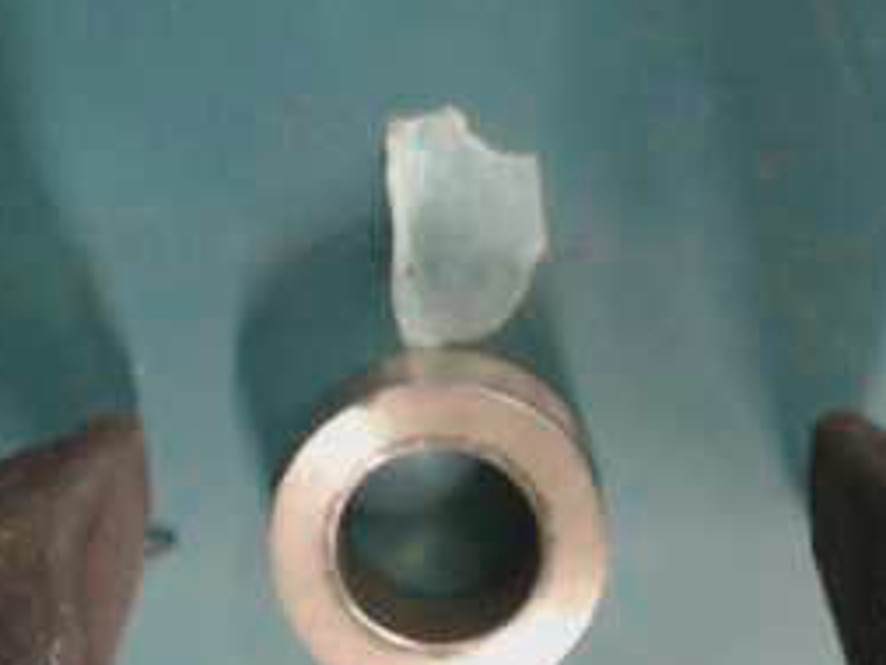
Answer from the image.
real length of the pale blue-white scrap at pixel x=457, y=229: 0.02 m
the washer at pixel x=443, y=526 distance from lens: 0.17 m
